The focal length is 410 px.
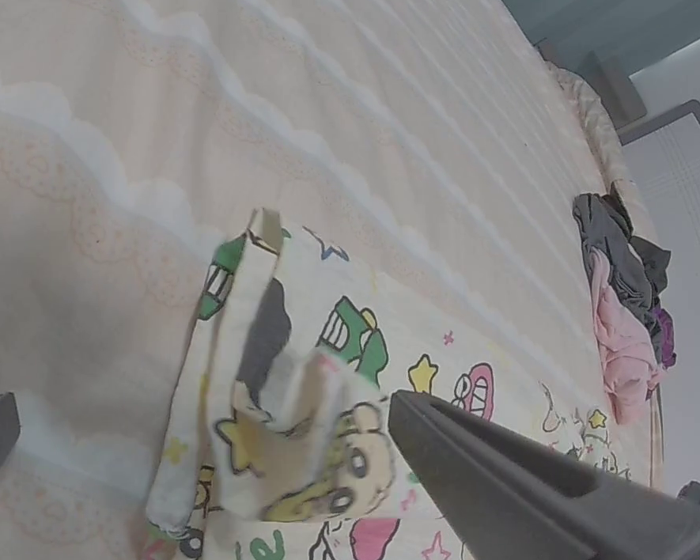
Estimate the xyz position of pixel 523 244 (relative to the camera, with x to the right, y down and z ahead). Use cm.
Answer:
(17.3, -3.0, 41.9)

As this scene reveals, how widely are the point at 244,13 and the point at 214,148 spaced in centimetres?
9.7

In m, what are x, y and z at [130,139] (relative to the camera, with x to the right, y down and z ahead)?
(-0.074, -0.048, 0.121)

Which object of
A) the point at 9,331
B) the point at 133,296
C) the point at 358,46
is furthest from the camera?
the point at 358,46

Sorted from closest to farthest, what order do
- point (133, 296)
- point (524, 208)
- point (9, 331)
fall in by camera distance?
point (9, 331) → point (133, 296) → point (524, 208)

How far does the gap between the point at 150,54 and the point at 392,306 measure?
161mm

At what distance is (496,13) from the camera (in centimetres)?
87.0

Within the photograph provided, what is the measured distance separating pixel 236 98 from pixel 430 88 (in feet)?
0.80

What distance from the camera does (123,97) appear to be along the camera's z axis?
122mm

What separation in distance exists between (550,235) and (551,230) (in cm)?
1.5

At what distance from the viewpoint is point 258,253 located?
0.15 meters

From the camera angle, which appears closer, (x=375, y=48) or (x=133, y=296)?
(x=133, y=296)

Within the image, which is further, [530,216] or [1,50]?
[530,216]

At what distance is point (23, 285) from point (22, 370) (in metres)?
0.02

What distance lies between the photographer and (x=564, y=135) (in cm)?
91.2

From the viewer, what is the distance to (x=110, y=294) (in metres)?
0.11

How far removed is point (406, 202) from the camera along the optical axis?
0.26 metres

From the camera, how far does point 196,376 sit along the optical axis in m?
0.12

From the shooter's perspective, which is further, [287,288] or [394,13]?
[394,13]

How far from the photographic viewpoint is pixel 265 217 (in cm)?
16.0

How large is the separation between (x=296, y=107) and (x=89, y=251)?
0.13 metres

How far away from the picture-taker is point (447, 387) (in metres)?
0.24

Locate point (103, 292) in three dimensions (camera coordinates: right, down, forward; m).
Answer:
(-0.070, 0.006, 0.106)
